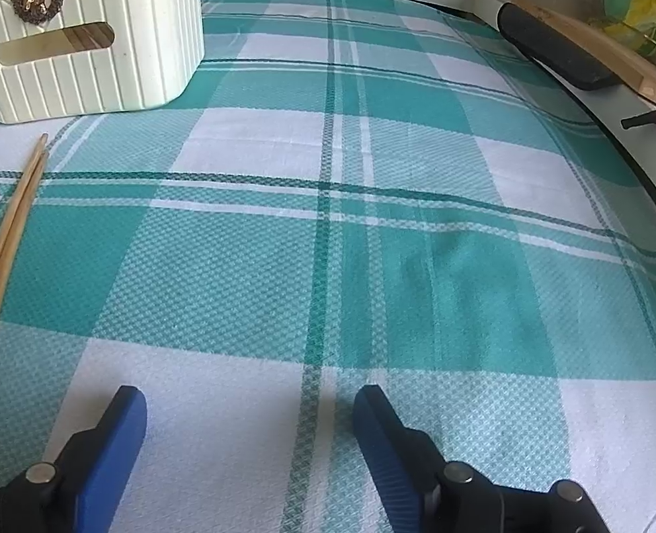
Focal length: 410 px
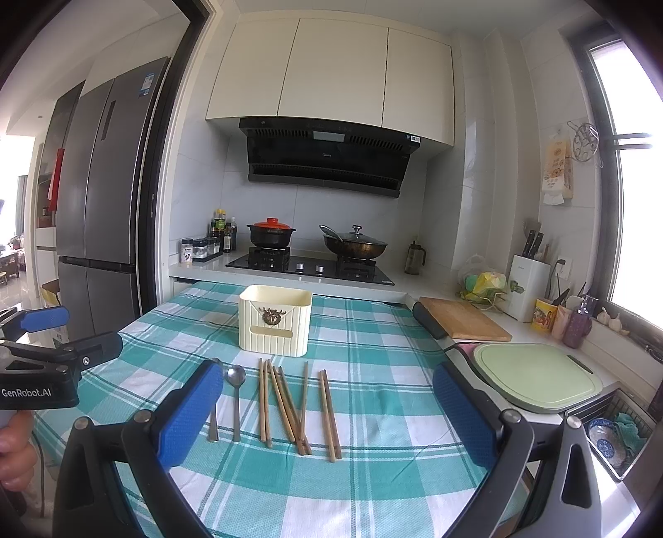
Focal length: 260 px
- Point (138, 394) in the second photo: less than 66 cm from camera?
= yes
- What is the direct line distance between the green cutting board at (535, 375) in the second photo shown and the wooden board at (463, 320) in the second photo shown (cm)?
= 30.7
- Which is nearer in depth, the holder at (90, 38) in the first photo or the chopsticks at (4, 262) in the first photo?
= chopsticks
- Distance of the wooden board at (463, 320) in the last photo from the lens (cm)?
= 67.5
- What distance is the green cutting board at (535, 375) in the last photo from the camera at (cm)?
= 38.4
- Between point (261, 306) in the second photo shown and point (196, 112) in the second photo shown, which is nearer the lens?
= point (261, 306) in the second photo shown
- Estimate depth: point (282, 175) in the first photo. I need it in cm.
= 19.5
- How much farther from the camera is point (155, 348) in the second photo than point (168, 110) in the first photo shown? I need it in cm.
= 23.7
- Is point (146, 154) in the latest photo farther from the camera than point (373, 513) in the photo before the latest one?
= yes
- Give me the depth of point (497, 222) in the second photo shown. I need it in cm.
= 94.0
